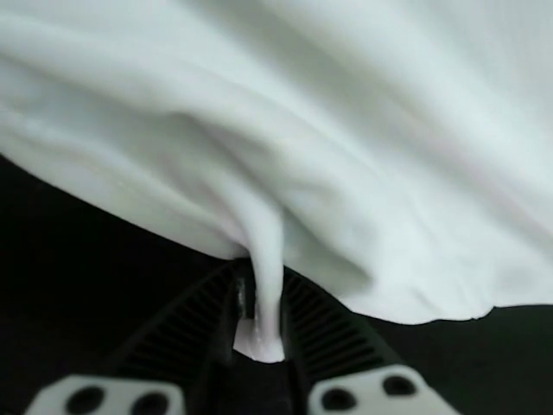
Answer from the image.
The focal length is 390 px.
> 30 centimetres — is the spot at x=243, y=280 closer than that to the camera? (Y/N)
Y.
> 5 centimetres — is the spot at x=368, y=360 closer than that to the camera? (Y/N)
N.
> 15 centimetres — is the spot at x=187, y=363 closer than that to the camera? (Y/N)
Y.
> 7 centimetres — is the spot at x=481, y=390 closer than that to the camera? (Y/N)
N.
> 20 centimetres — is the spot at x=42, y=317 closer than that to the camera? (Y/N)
Y.
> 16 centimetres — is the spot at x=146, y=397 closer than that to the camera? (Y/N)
Y.
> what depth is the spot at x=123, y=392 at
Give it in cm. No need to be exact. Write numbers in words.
Eight centimetres.
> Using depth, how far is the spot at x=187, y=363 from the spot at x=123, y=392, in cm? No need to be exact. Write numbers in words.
Two centimetres.
